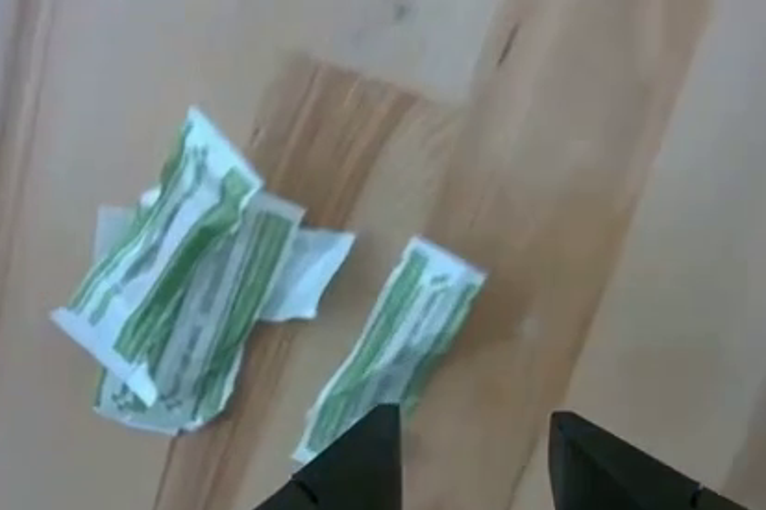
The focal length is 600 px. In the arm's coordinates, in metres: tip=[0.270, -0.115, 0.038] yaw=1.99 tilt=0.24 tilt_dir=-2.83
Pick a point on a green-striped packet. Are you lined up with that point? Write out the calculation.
Green-striped packet: at (435, 281)
Where the gripper would land: (467, 397)
Gap right in the picture ≈ -0.008 m
Gap up in the picture ≈ 0.027 m
Picture right, in the arm's axes = (cos(yaw), sin(yaw)) = (cos(1.99), sin(1.99)) = (-0.407, 0.913)
Picture up, in the arm's axes = (-sin(yaw), cos(yaw)) = (-0.913, -0.407)
Move = gap right × picture right + gap up × picture up = -0.008 × (-0.407, 0.913) + 0.027 × (-0.913, -0.407) = (-0.021, -0.018) m
Target = tip + move = (0.270, -0.115) + (-0.021, -0.018) = (0.249, -0.133) m
Distance to move = √((-0.021)² + (-0.018)²) = 0.028 m
Lined up (within 0.02 m)? 0.028 ≥ 0.02, so no
